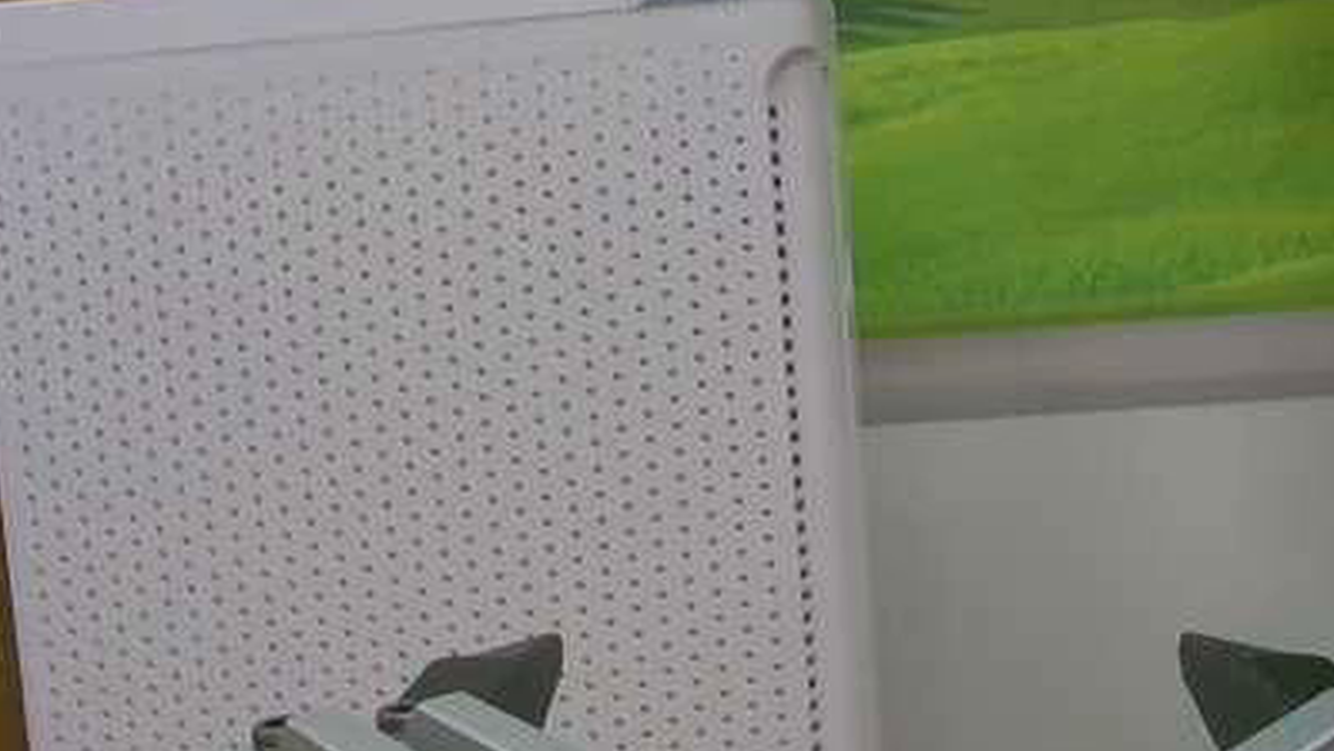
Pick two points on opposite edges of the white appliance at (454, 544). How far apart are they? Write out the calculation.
Real span ≈ 56.2 cm
Endpoints: (12, 587), (856, 505)
Span in the image = √((856 - 12)² + (587 - 505)²) = 848 px
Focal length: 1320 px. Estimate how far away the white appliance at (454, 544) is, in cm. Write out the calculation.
Distance from the camera = focal length × real span / span in the image = 1320 × 56.2 / 848 = 87.5 cm
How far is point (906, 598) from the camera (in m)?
1.34
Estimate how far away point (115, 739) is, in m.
0.87
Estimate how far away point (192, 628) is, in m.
0.86
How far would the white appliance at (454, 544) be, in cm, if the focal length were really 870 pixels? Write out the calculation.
Distance from the camera = focal length × real span / span in the image = 870 × 56.2 / 848 = 57.7 cm
